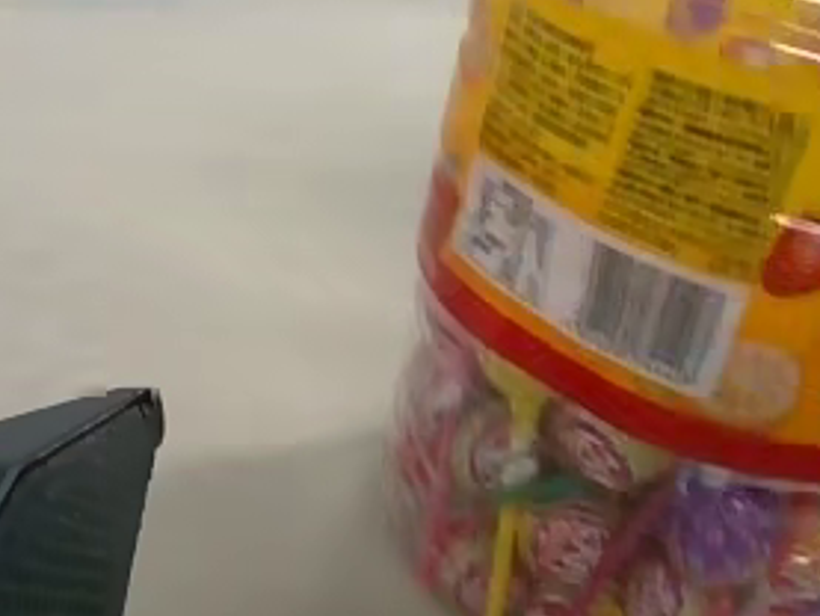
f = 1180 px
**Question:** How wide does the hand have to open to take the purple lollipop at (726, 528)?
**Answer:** 2.0 cm.

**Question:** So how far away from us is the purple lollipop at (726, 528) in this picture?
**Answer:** 21.0 cm.

